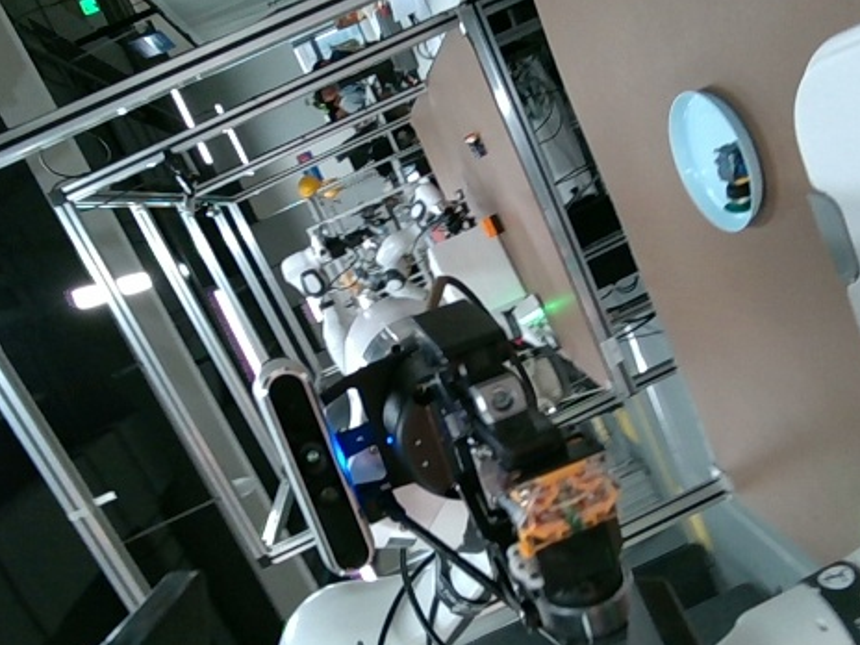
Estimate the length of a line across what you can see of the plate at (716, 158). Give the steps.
Physical span ≈ 17.9 cm
Edges: (689, 92), (743, 226)
Apparent span = √((743 - 689)² + (226 - 92)²) = 144 px
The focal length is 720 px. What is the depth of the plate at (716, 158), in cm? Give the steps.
Depth = focal length · physical span / apparent span = 720 · 17.9 / 144 = 89.5 cm
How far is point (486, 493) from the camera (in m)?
0.27
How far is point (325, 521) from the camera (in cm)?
35.1
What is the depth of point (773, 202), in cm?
83.5
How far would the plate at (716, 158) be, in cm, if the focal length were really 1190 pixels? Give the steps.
Depth = focal length · physical span / apparent span = 1190 · 17.9 / 144 = 147.9 cm
